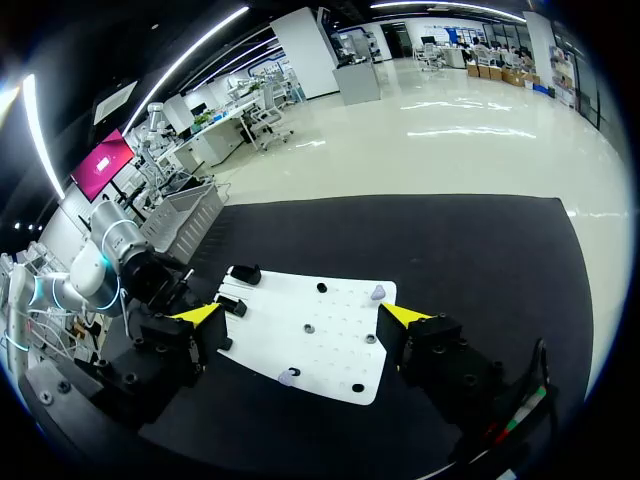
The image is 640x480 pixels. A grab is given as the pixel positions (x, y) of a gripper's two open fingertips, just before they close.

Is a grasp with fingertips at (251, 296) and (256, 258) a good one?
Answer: Yes

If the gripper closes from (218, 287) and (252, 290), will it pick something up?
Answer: No

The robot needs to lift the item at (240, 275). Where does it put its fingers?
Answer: [[243, 296], [258, 259]]

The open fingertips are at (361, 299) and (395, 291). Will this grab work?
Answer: Yes

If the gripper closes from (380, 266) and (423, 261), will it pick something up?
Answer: No

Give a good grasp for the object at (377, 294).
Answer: [[375, 284], [381, 307]]

